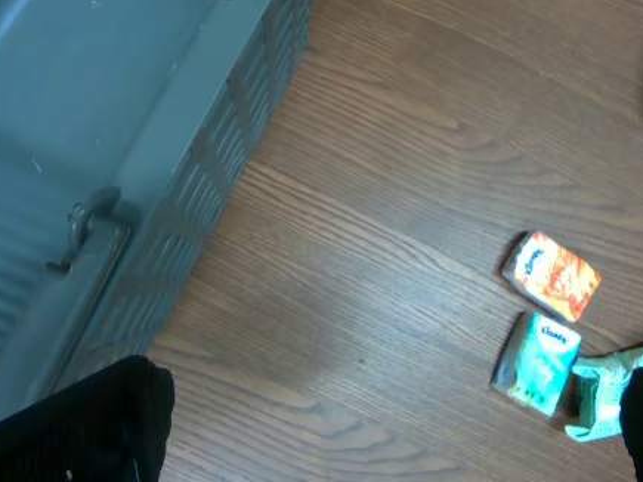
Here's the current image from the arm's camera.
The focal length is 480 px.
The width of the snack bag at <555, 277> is 53 mm.
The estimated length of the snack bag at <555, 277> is 78 mm.
